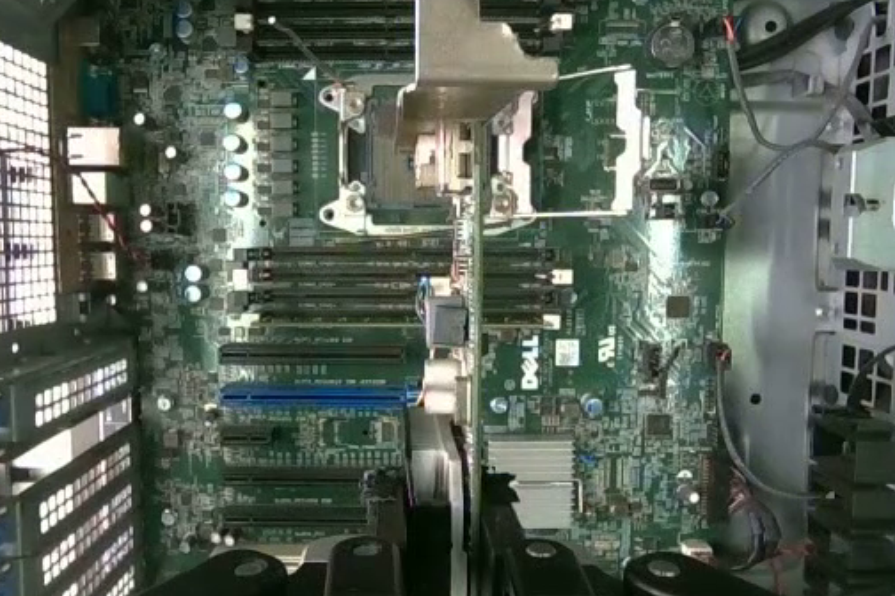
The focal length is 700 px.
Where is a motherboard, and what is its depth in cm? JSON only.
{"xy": [309, 284], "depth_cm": 33.8}
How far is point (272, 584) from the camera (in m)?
0.098
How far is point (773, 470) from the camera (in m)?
0.354
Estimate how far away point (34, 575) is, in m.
0.249
